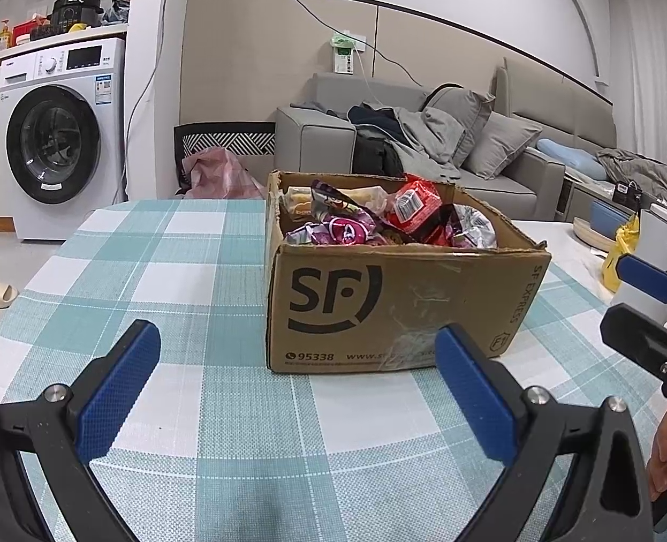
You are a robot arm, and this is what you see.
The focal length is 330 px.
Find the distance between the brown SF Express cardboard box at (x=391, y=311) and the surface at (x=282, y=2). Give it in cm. 208.2 centimetres
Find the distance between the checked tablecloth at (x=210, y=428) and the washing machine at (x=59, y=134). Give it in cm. 169.2 centimetres
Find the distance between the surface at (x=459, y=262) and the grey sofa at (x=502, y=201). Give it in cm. 162.7 centimetres
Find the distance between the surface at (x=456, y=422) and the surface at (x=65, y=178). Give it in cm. 172.8 centimetres
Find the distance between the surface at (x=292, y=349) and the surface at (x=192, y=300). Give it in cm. 15.4 centimetres
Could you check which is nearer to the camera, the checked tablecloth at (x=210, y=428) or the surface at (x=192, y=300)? The checked tablecloth at (x=210, y=428)
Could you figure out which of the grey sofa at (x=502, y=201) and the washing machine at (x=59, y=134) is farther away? The grey sofa
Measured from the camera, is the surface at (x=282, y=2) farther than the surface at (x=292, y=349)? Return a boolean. True
